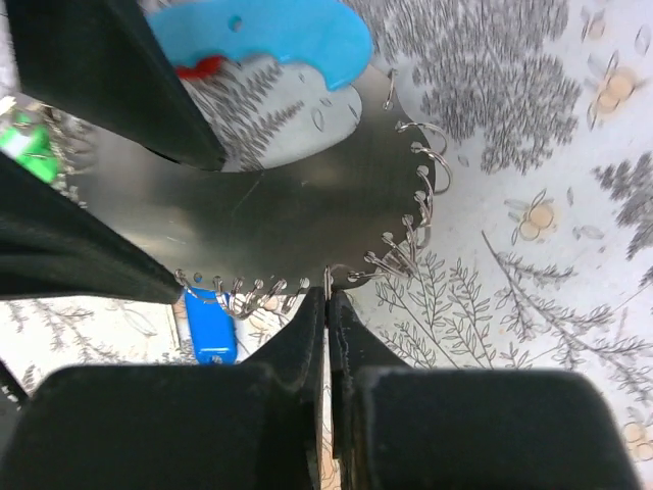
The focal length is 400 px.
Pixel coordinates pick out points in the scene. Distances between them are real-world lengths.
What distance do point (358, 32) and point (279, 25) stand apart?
1.35 inches

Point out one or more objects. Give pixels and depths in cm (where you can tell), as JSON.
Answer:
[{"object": "red key", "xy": [199, 69], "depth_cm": 17.9}, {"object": "green key", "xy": [26, 143], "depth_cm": 19.7}, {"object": "blue key", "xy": [209, 327], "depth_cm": 19.4}, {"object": "keyring", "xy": [327, 272]}, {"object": "light-blue handle", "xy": [277, 35], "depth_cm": 16.7}, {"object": "curved metal plate", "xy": [266, 218], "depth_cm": 16.4}]

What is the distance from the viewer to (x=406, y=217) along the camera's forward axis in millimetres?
149

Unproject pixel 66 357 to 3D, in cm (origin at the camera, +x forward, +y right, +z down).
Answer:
(21.4, -14.2, 5.8)

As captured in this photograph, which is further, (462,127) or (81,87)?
(462,127)

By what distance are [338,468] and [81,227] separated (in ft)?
0.274

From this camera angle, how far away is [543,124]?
0.165m

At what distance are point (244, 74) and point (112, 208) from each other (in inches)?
3.29

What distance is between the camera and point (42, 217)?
0.091 m

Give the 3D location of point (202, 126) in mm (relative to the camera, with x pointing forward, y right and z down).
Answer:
(152, -49, -47)

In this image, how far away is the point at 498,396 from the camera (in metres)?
0.033

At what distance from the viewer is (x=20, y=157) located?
19.8cm

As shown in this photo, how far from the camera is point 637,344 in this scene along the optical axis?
169mm

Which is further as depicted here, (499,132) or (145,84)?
(499,132)

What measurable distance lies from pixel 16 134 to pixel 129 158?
7.1cm

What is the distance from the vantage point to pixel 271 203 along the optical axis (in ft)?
0.543

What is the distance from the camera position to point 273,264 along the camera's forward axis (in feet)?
0.526
